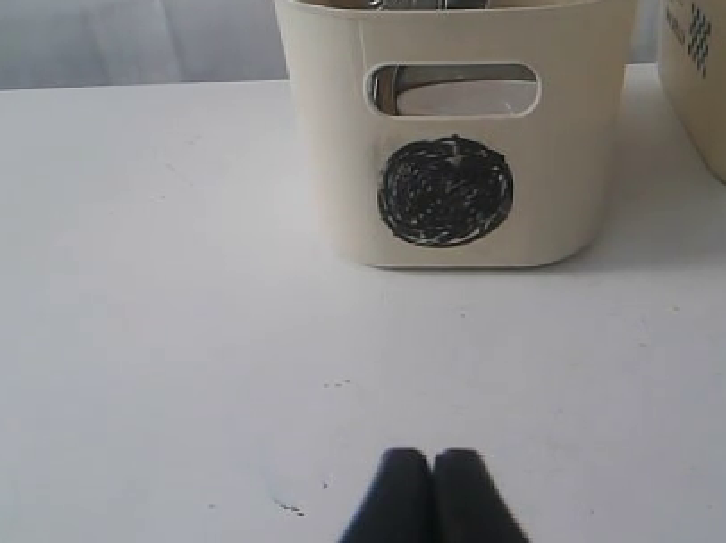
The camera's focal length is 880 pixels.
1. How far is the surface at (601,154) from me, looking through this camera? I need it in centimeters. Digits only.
44
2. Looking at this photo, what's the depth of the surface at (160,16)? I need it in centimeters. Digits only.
76
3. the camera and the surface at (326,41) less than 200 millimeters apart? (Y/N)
N
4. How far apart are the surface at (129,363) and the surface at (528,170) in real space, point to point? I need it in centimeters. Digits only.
21
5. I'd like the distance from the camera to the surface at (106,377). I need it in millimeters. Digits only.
419
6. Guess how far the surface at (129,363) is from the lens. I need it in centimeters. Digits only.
43
